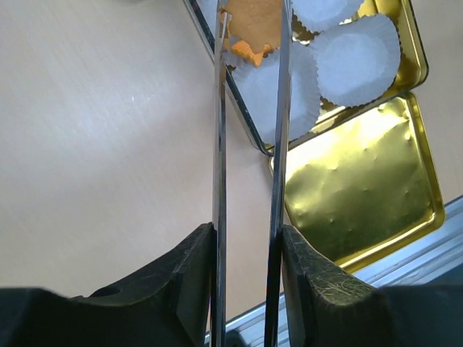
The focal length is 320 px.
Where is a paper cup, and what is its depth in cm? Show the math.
Position in the image: (357, 53)
Endpoints: (317, 72), (400, 51)
Apparent size = sqrt((400 - 317)^2 + (72 - 51)^2) = 86 px
Physical size: about 8.3 cm
Distance from the camera = focal length * physical size / apparent size = 320 * 8.3 / 86 = 30.9 cm
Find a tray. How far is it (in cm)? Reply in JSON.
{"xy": [363, 194], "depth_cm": 36.2}
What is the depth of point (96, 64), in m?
0.28
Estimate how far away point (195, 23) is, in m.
0.28
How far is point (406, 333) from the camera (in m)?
0.03
